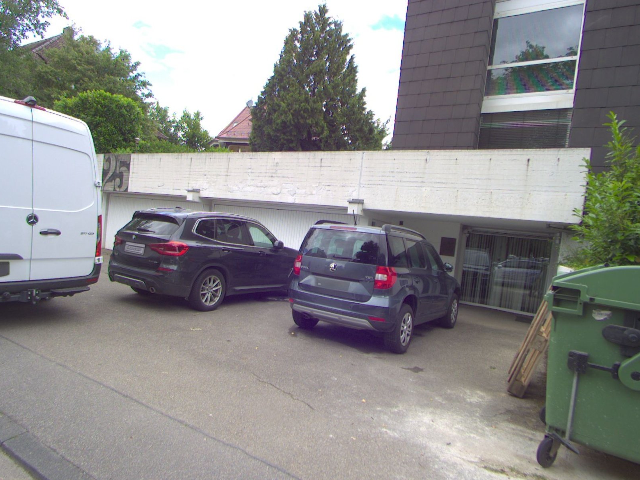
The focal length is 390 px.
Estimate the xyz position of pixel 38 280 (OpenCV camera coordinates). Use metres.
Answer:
(-3.45, 0.47, 4.66)

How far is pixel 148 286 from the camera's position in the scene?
19.5 feet

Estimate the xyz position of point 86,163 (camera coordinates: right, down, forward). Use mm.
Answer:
(-3135, -997, 5173)

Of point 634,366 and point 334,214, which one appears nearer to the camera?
point 634,366

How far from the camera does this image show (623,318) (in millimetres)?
2653

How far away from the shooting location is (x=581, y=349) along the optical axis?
9.06 ft

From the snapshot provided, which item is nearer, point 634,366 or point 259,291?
point 634,366

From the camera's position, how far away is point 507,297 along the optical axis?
10599mm

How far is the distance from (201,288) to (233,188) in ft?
18.1

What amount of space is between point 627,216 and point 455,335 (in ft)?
12.0

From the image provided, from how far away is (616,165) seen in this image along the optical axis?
434cm

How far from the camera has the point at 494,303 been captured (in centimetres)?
1072

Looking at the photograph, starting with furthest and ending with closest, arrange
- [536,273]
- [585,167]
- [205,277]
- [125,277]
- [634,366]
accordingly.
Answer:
[536,273] → [205,277] → [125,277] → [585,167] → [634,366]

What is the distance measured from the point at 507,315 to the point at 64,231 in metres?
9.37

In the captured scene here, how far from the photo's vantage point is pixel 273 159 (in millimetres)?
10695

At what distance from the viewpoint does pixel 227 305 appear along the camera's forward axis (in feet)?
23.9

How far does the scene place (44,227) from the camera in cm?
467

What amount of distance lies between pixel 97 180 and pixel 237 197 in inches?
236

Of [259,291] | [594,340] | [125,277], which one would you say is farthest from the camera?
[259,291]

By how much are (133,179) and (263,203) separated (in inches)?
215

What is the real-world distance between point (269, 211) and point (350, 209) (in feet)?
9.96

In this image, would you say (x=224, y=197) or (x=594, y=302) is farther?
(x=224, y=197)

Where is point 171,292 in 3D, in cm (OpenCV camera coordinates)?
(-229, 77, 596)
